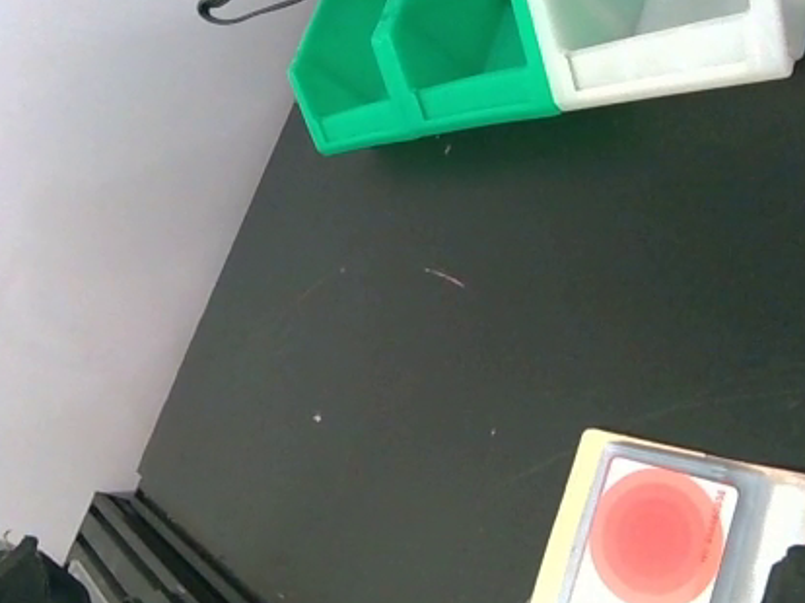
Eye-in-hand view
Answer right or left: which side of the gripper is the tan bifold wallet on in the image?
=> right
Which side should the card be moved toward, right or left in this photo, to come in line with the gripper?
=> left
